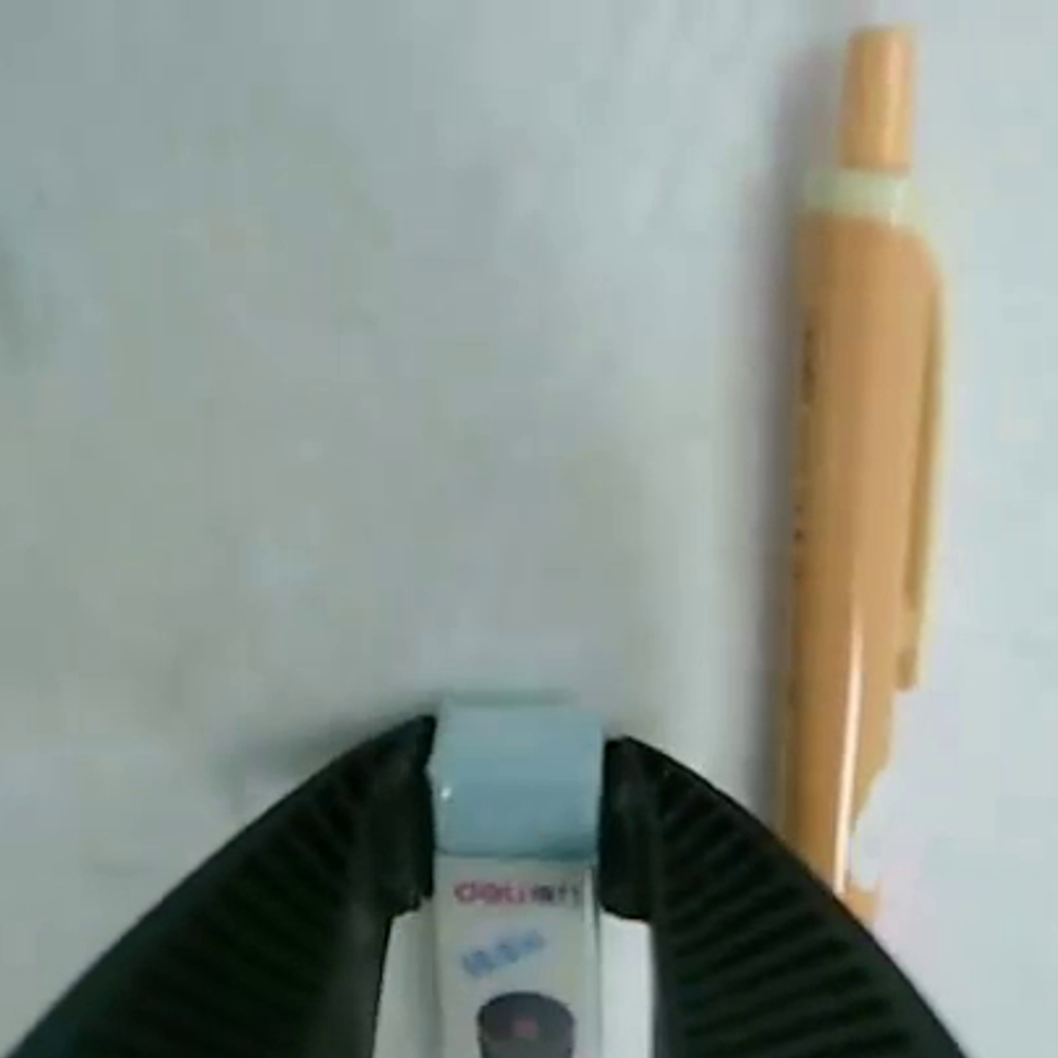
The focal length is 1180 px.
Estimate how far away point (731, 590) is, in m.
0.145
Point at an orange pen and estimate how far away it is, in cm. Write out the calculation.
Location: (857, 472)
Edge pixels: (788, 471), (937, 475)
Size in the image = √((937 - 788)² + (475 - 471)²) = 149 px
True size ≈ 1.8 cm
Distance = focal length × true size / size in the image = 1180 × 1.8 / 149 = 14.3 cm
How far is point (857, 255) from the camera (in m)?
0.129
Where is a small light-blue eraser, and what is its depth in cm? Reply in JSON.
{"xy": [517, 1009], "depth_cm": 13.8}
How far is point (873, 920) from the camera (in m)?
0.167
